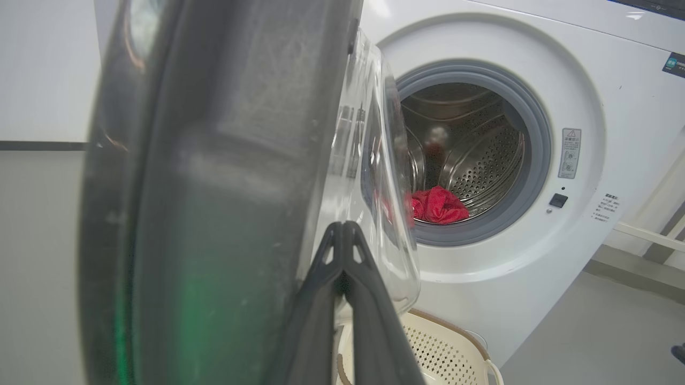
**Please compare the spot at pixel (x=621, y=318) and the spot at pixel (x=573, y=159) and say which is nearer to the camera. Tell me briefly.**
The spot at pixel (x=573, y=159), I think.

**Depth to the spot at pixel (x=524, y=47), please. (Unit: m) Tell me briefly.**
0.365 m from the camera.

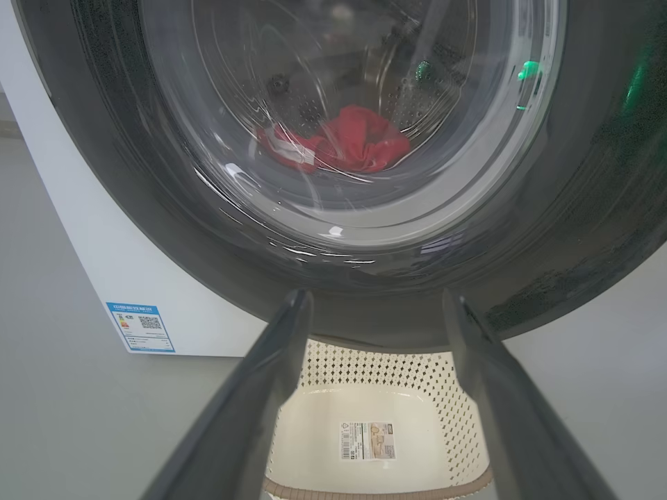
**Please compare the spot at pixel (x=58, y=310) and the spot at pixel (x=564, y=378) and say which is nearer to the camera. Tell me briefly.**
The spot at pixel (x=564, y=378), I think.

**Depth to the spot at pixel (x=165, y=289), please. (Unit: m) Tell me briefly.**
0.488 m from the camera.

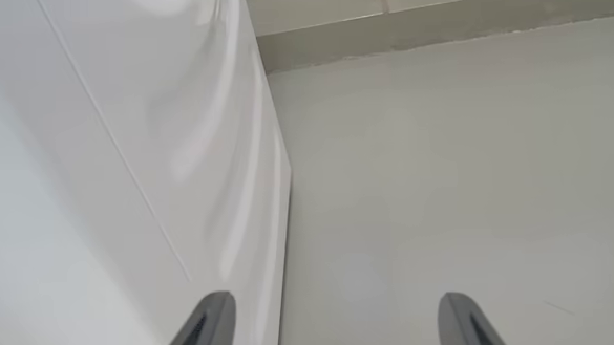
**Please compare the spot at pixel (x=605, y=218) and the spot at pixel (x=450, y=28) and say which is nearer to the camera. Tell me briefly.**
The spot at pixel (x=605, y=218), I think.

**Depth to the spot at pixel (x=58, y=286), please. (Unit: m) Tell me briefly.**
0.244 m from the camera.

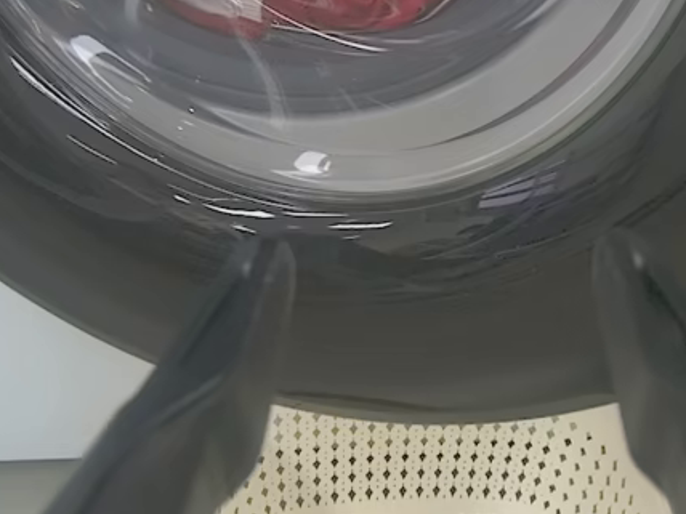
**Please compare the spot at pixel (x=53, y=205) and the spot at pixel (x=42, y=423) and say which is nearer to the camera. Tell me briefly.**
The spot at pixel (x=53, y=205), I think.

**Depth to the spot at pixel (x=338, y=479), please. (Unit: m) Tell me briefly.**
0.585 m from the camera.

